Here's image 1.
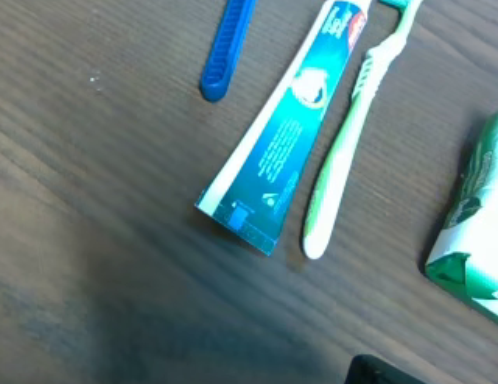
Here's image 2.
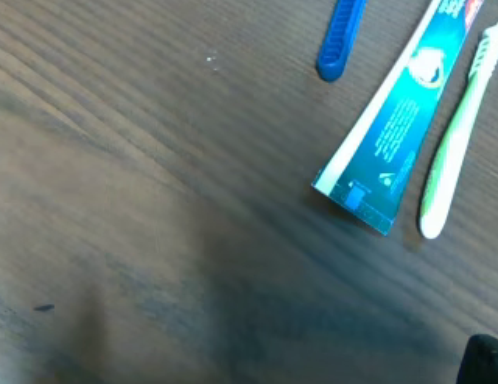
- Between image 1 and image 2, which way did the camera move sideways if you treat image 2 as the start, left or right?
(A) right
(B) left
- A
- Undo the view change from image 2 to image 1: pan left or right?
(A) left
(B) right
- A
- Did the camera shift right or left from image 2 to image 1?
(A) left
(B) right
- B
